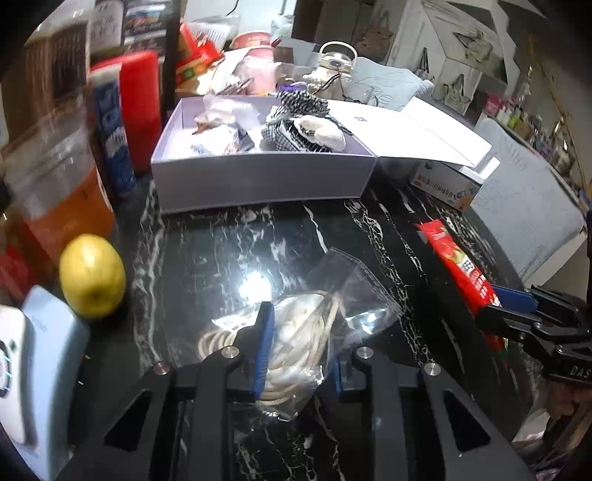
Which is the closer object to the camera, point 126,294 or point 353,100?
point 126,294

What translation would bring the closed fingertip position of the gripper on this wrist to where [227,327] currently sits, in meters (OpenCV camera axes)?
(-0.043, 0.015, 0.006)

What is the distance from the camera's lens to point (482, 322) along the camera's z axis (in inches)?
4.24

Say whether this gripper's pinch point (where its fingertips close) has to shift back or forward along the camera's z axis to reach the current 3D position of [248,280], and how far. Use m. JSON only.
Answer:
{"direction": "forward", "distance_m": 0.038}

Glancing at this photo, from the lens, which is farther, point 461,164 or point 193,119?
point 193,119

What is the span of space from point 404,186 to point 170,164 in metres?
0.317

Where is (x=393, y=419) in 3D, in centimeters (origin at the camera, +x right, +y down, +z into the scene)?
(2.8, 4.7, 4.6)

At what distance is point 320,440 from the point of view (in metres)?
0.103

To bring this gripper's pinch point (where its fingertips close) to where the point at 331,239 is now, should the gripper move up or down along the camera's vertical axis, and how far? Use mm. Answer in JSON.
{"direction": "up", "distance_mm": 45}

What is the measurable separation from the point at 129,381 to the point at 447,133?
543mm

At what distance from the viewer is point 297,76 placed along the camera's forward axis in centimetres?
48.1

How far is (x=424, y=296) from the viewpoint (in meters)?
0.187

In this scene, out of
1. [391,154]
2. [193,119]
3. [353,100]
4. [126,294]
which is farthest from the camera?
[353,100]

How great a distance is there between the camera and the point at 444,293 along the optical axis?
19.5 cm

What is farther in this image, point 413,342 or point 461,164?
point 461,164

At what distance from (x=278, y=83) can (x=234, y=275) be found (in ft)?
1.644

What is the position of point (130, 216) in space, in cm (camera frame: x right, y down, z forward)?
(-16.6, -3.4, 18.4)

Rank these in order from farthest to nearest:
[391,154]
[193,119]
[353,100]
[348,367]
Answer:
[353,100] > [193,119] > [391,154] > [348,367]

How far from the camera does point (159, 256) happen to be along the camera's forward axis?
165 millimetres

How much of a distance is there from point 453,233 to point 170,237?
0.348 meters

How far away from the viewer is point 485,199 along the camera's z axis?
46.8 cm

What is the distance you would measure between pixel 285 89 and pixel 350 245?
1.012ft

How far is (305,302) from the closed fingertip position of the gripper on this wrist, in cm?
0.8

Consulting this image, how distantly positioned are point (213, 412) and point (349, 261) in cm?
15.7

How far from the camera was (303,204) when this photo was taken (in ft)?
0.777

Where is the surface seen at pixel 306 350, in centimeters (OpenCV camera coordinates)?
(0.7, 5.4, 11.4)

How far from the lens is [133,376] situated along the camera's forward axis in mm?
103
